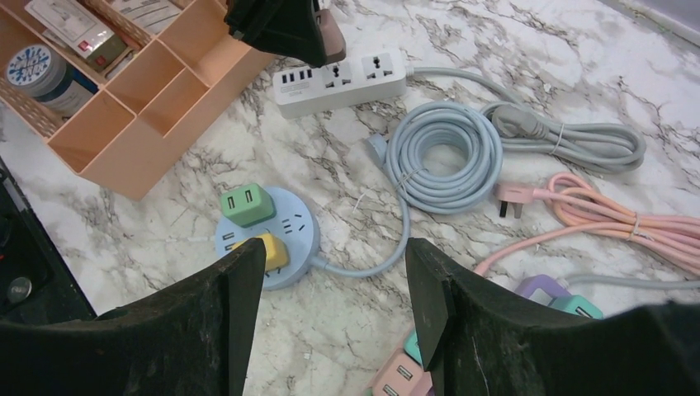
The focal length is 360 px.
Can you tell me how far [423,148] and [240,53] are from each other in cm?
26.9

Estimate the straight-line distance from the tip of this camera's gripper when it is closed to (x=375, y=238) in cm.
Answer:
24.1

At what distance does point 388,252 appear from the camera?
14.99 inches

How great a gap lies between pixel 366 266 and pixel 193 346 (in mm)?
306

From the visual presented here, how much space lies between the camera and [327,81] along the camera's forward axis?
42.2 centimetres

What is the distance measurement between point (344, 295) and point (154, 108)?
302 mm

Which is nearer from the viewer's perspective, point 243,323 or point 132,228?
point 243,323

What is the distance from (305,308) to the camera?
373mm

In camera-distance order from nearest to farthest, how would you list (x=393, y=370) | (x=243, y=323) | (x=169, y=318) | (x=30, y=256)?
(x=169, y=318)
(x=243, y=323)
(x=393, y=370)
(x=30, y=256)

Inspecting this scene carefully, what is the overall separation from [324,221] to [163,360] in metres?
0.34

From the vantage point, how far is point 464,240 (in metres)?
0.38

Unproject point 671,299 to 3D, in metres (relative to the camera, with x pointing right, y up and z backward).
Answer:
(0.301, -0.093, -0.334)

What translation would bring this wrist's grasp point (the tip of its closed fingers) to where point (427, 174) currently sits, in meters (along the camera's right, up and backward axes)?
(0.082, 0.045, -0.213)

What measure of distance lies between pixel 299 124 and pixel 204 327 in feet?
1.25

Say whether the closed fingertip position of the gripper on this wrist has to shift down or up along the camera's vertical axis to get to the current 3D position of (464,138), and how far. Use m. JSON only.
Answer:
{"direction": "up", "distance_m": 0.083}

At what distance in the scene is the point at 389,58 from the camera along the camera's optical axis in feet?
1.38

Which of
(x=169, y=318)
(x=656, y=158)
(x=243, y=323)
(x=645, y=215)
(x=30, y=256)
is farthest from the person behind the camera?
(x=30, y=256)

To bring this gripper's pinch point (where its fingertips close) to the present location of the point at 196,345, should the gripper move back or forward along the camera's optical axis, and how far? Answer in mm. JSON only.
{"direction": "back", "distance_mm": 69}

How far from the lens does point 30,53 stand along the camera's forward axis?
1.424 ft

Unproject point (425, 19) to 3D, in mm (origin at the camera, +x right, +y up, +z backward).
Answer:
(96, 240, -471)

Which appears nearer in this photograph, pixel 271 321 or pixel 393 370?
pixel 393 370

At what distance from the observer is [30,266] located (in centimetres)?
42.1

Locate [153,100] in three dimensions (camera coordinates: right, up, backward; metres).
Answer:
(-0.226, 0.114, -0.403)

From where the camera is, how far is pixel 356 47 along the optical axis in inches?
18.49

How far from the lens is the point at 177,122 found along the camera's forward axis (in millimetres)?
414

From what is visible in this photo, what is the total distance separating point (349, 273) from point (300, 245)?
0.06m

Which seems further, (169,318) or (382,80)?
(382,80)
